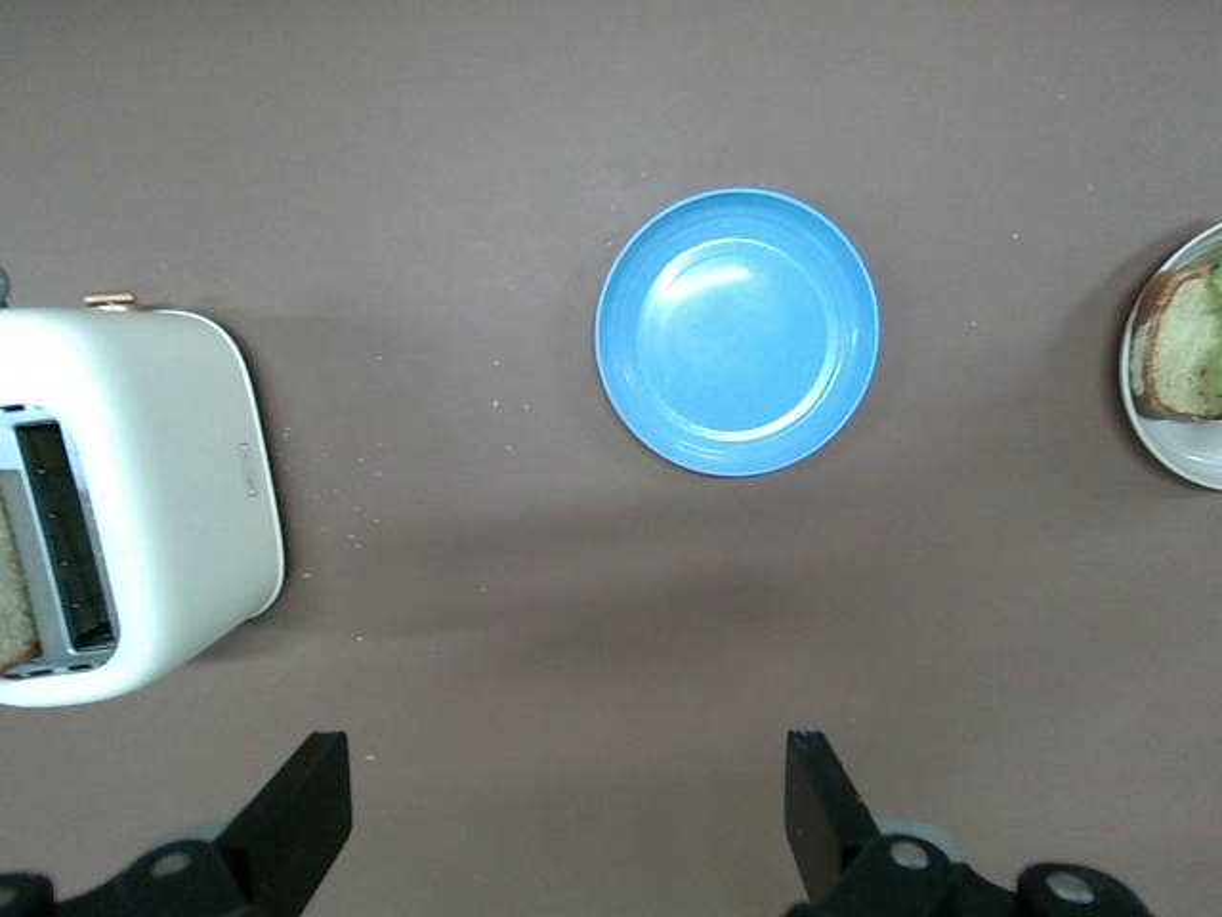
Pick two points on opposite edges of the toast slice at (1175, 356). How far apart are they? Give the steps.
Physical span ≈ 10.0 cm
Opposite edges: (1175, 272), (1175, 417)
Span in pixels = 417 − 272 = 145 px
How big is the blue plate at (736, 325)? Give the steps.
Physical span ≈ 19.8 cm
Opposite edges: (737, 190), (737, 474)
Span in pixels = 474 − 190 = 284 px
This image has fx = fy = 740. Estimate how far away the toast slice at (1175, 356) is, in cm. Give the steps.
Depth = focal length × physical span ÷ span in pixels = 740 × 10.0 ÷ 145 = 51.0 cm
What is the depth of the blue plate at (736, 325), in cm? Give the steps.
Depth = focal length × physical span ÷ span in pixels = 740 × 19.8 ÷ 284 = 51.6 cm
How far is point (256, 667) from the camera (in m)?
0.579
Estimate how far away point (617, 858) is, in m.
0.604
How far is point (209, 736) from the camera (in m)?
0.588
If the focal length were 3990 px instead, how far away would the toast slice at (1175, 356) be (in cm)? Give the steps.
Depth = focal length × physical span ÷ span in pixels = 3990 × 10.0 ÷ 145 = 275.2 cm
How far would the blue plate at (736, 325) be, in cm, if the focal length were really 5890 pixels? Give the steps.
Depth = focal length × physical span ÷ span in pixels = 5890 × 19.8 ÷ 284 = 410.6 cm
